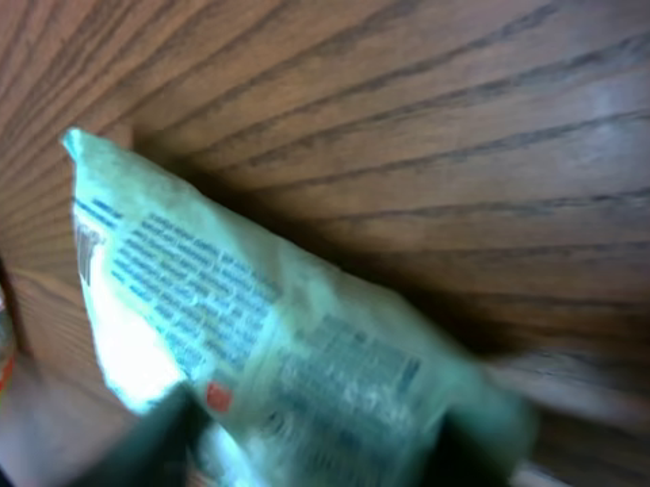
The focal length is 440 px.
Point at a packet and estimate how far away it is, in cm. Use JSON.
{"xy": [325, 374], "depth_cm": 7.5}
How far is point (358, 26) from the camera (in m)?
0.079
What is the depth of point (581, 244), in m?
0.066
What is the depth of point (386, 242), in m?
0.089
